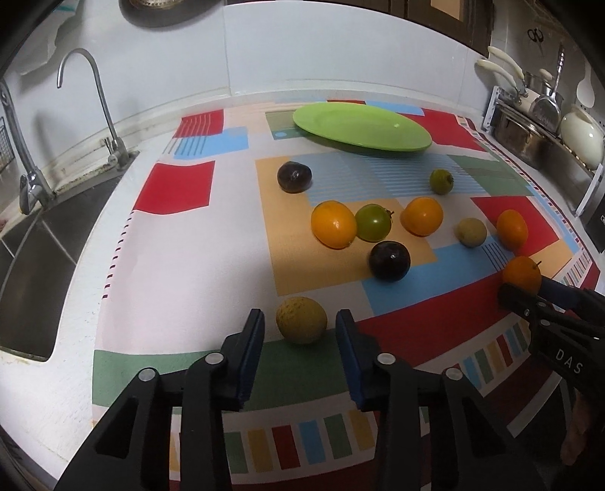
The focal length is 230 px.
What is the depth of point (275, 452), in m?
0.085
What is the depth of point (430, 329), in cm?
12.6
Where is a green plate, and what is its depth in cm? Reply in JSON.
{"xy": [360, 125], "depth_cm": 32.5}
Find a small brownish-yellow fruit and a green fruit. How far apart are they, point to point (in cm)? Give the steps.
Small brownish-yellow fruit: at (301, 319), depth ≈ 11.2 cm
Green fruit: at (374, 222), depth ≈ 15.7 cm
Offset across the image ≈ 7.6 cm
Depth offset = 15.7 − 11.2 = 4.5 cm
Total distance = √(offset across the image² + depth offset²) = √(7.6² + 4.5²) = 8.8 cm
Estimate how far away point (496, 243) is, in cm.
17.3
